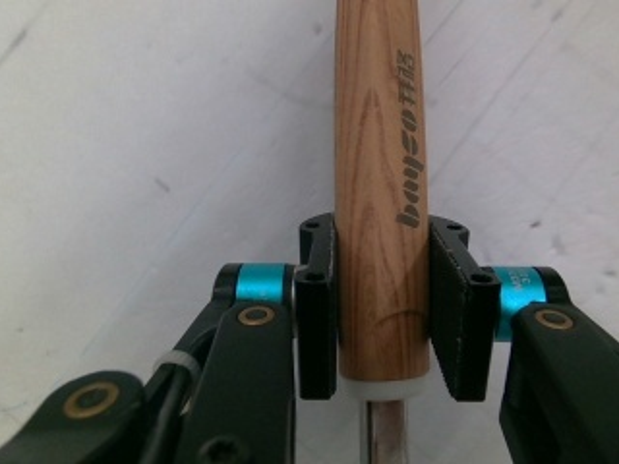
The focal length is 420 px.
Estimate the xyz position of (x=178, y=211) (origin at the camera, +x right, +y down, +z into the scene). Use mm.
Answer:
(-37, -6, 122)

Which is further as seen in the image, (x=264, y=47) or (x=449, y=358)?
(x=264, y=47)

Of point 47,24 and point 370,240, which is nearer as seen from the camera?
point 370,240

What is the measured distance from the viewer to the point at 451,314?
3.03 inches

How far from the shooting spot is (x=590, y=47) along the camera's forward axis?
114mm

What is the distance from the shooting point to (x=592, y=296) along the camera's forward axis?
109mm

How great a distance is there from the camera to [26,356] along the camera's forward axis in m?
0.123

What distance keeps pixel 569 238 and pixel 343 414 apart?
0.080 meters

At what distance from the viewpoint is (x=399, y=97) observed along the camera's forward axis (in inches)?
3.45

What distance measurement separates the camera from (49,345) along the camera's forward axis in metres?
0.123

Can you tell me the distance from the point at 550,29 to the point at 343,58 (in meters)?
0.070

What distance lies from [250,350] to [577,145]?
4.20 inches

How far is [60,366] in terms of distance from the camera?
0.122 m

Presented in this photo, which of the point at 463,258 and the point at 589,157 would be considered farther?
the point at 589,157

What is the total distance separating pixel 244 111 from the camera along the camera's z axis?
0.123m

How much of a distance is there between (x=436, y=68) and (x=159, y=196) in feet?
0.288

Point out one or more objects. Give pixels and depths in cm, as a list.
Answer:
- wooden handle (380, 174): 8.7 cm

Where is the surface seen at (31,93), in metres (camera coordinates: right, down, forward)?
(-0.082, -0.041, 0.129)
